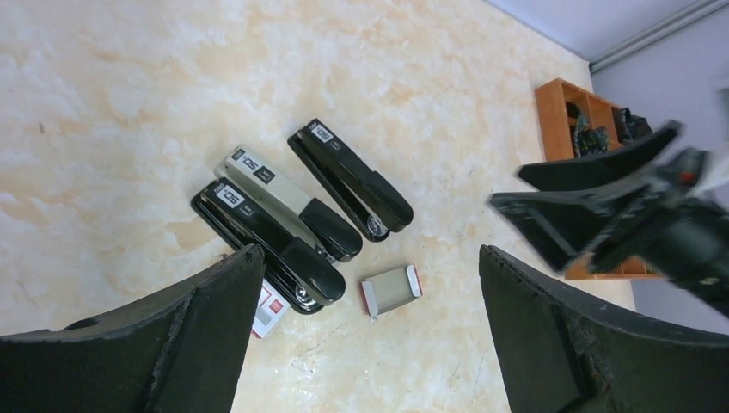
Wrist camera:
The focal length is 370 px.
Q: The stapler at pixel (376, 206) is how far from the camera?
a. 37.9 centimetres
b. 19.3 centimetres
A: a
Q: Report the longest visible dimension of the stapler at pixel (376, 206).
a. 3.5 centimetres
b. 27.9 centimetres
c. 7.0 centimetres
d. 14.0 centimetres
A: d
